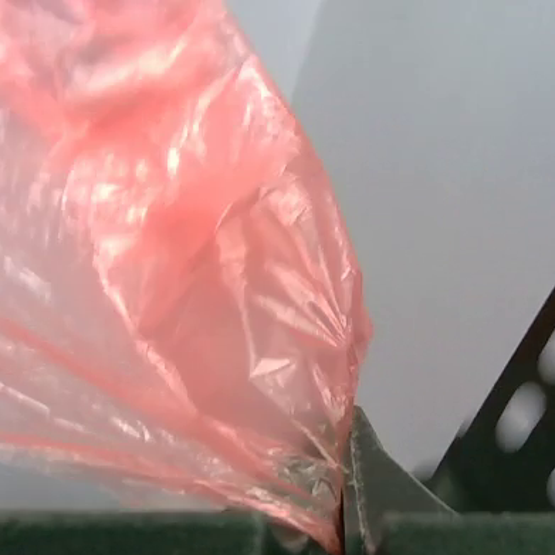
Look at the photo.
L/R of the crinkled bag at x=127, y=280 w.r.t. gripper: Left.
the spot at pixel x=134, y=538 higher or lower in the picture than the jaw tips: Lower.
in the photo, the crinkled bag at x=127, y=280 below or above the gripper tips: Above.
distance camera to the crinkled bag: 5.9 inches.
